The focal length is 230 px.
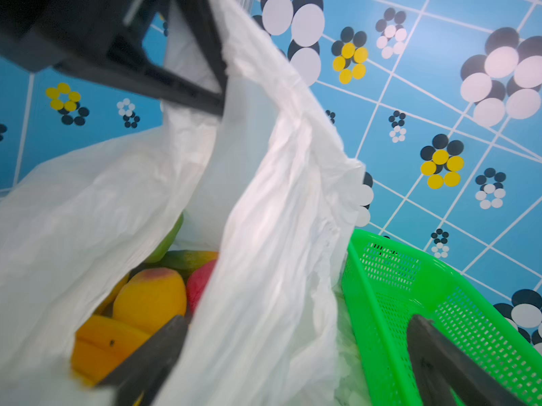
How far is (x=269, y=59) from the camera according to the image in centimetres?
10.9

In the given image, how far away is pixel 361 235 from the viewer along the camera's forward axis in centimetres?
43.7

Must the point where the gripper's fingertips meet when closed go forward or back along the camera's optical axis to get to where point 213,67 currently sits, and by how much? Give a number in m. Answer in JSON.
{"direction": "forward", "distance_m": 0.021}

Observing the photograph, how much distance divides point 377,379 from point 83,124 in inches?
24.86

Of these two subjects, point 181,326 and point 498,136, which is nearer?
point 181,326

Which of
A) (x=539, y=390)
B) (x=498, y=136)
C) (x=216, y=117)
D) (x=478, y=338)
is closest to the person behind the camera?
(x=216, y=117)

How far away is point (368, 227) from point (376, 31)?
1.493 ft

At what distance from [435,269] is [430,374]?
1.521 feet

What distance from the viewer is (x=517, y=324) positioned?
47.3cm

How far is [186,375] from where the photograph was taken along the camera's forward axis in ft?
0.271

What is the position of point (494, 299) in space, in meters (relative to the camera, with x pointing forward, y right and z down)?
(0.487, 0.531, 0.218)

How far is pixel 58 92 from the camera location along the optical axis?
434mm

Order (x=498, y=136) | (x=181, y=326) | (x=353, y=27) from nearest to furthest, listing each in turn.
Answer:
(x=181, y=326) → (x=498, y=136) → (x=353, y=27)

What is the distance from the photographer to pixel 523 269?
449 mm

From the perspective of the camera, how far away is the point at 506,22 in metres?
0.392

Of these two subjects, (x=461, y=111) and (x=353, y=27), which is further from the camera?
(x=353, y=27)

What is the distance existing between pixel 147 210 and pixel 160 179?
16 mm

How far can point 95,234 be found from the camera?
11.7 cm

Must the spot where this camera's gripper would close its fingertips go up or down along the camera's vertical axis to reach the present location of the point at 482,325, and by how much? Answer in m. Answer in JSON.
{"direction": "down", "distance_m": 0.144}

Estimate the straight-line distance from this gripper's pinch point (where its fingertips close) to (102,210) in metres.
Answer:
0.101

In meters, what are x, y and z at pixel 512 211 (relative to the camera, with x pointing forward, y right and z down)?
(0.441, 0.532, 0.019)

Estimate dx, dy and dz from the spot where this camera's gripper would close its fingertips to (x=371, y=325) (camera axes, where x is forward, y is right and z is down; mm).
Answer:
(186, 119, 99)

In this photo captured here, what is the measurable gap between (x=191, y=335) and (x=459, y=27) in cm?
67.6

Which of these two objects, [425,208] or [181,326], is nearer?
[181,326]

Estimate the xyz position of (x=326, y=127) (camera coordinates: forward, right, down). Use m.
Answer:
(0.129, 0.034, -0.042)

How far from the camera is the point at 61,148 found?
476mm

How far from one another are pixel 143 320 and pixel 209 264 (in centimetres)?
8.4
